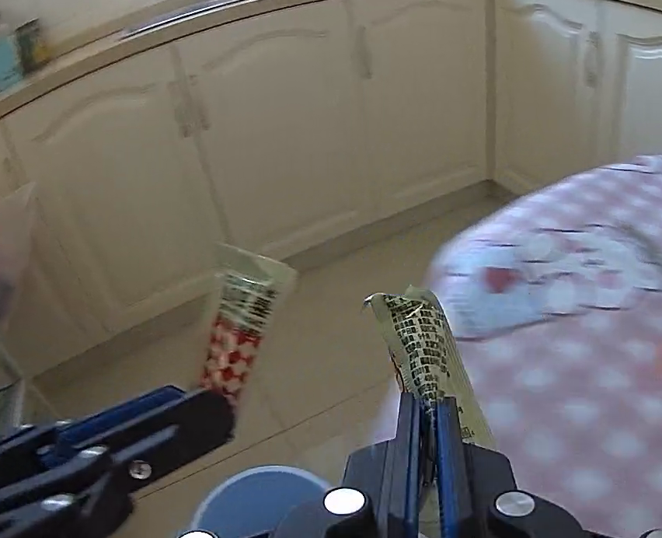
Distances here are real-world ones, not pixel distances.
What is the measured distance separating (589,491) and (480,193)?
1501mm

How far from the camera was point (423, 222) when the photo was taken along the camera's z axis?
1521 millimetres

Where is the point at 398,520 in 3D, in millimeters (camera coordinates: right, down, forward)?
(10, 44, 75)

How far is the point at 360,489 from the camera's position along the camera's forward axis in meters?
0.086

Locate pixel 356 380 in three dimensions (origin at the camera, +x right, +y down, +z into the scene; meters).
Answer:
(0.055, 0.258, 1.096)

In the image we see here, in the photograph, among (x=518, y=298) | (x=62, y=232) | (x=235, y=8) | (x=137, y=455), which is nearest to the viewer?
(x=137, y=455)

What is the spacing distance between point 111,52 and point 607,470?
1097 mm

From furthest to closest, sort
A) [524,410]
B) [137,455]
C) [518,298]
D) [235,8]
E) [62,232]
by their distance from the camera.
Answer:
[62,232], [235,8], [518,298], [524,410], [137,455]

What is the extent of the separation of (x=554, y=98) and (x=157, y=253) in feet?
3.645

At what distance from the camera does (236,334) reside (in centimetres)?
15.2

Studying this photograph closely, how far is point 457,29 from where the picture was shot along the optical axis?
1186 mm

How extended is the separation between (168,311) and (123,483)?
1262 mm

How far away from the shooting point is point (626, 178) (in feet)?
0.980

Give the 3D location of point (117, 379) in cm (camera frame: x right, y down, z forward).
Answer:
(-61.4, 29.8, 123.9)

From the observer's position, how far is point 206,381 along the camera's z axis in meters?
0.161

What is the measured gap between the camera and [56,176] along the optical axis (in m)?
0.976

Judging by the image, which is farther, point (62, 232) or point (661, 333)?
point (62, 232)

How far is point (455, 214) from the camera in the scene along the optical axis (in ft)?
5.039

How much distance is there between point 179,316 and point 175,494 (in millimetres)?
527

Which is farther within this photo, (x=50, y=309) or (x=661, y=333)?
(x=50, y=309)

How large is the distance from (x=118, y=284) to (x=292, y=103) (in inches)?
25.26

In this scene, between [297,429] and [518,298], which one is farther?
[297,429]

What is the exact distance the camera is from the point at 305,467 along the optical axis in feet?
3.087
